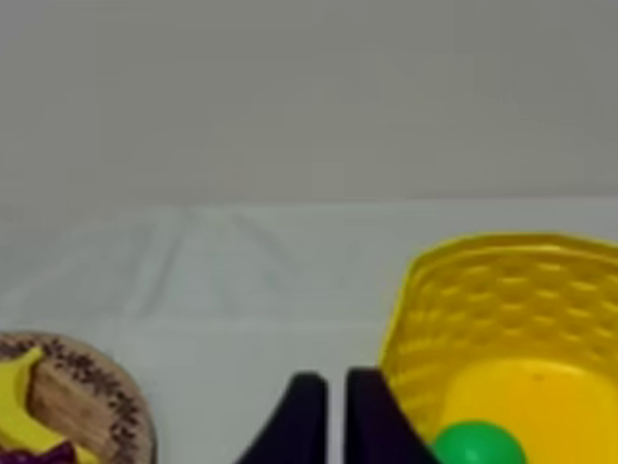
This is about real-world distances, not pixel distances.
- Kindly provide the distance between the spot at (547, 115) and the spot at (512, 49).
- ~2.8 in
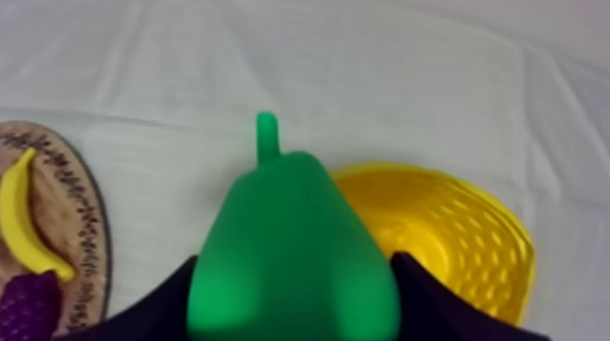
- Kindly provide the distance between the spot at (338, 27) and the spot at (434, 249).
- ~9.4 in
